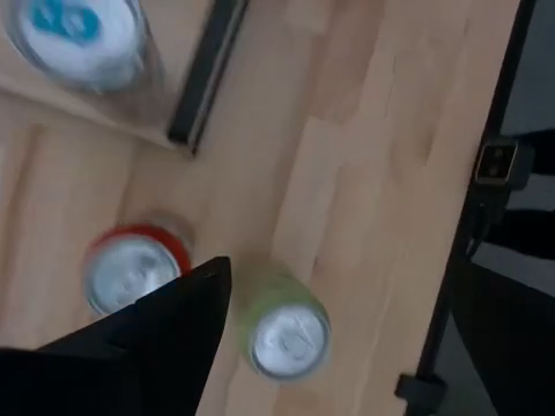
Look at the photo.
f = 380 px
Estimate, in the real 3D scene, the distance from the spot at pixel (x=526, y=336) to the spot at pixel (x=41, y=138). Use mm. Between the spot at pixel (x=526, y=336) and the spot at pixel (x=41, y=138), the distance is 360 mm.
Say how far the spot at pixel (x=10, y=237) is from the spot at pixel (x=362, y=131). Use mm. The spot at pixel (x=10, y=237) and the spot at pixel (x=362, y=131) are 324 mm apart.
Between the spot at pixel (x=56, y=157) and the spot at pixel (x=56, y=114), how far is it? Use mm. Measured in 3D, the distance from the spot at pixel (x=56, y=114) to the spot at pixel (x=56, y=157) is 35 mm.
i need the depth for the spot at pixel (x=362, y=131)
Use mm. The spot at pixel (x=362, y=131) is at a depth of 372 mm.
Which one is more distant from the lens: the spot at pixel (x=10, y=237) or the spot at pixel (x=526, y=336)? As for the spot at pixel (x=10, y=237) and the spot at pixel (x=526, y=336), the farther away is the spot at pixel (x=10, y=237).
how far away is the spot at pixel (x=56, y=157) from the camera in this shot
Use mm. The distance between the lens and the spot at pixel (x=56, y=157) is 325 mm.
